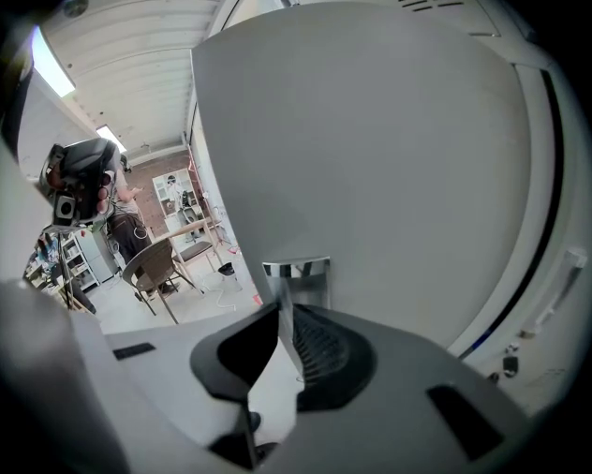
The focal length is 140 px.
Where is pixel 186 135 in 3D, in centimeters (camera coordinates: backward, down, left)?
(-277.3, -282.9, 298.1)

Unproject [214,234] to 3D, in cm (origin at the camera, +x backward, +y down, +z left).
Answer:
(-236.3, -4.3, 147.9)

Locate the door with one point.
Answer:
[371,139]

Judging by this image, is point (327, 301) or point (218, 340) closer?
point (218, 340)

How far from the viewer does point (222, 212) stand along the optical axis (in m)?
1.27

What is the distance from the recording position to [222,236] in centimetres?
237.6

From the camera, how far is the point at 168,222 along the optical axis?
299.9 centimetres

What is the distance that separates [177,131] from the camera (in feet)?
8.17

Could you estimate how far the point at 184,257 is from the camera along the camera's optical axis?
1.17m

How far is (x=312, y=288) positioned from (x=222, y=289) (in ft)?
4.91

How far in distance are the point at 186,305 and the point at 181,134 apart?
4.47 metres

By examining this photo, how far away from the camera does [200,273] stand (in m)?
1.67

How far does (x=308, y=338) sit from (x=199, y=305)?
1491mm

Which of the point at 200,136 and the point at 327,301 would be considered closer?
the point at 327,301

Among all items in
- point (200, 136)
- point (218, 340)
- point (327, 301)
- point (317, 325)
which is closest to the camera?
point (218, 340)

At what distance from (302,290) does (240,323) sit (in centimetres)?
4.8

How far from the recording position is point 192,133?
264.2 cm

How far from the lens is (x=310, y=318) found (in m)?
0.08
